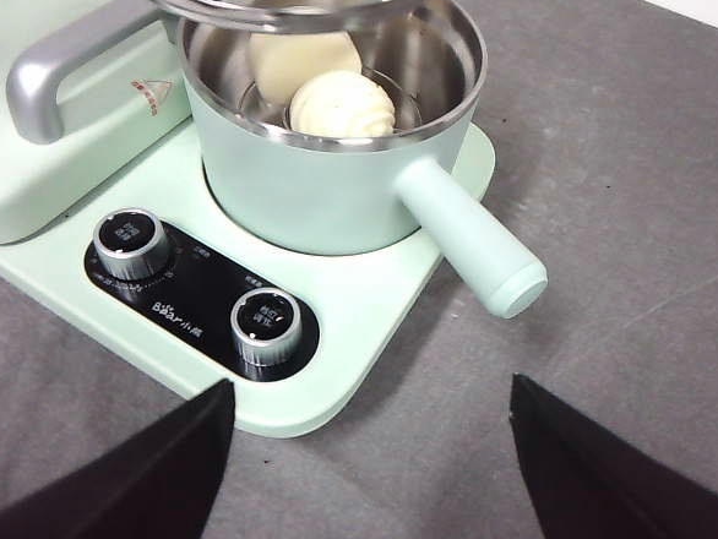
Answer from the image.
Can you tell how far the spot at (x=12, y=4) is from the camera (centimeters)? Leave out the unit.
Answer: 35.4
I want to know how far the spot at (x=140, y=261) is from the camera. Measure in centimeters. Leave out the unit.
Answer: 27.7
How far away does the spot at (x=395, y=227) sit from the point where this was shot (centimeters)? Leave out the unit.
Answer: 30.1
